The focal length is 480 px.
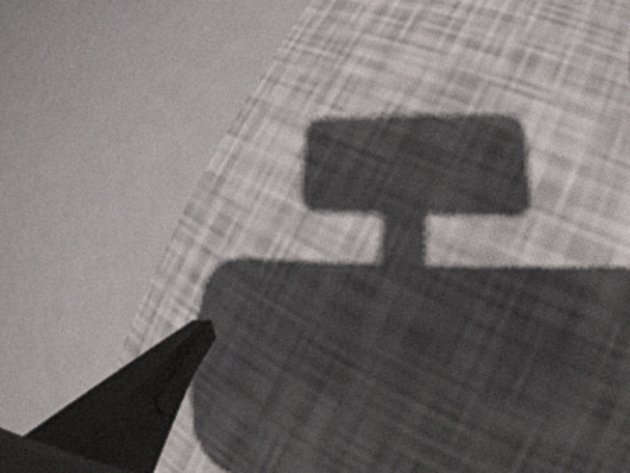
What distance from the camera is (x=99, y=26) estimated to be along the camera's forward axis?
5.138ft

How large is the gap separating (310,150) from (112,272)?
1.164m

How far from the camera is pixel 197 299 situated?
0.177m

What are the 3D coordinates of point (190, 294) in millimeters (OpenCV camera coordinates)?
(-47, 22, 178)

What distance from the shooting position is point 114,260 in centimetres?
120.6

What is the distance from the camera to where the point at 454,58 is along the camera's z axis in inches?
6.22

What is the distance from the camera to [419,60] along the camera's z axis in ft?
0.537

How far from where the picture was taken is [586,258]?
0.409ft

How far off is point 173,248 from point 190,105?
1.131m

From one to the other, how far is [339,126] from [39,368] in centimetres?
143.7

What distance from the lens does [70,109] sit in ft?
4.868

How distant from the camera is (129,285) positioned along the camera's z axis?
1.163 m

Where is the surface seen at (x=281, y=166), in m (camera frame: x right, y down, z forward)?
(-0.012, -0.025, 0.175)

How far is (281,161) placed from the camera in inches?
6.92

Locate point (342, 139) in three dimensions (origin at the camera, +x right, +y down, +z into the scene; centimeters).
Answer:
(0.9, -3.4, 16.8)
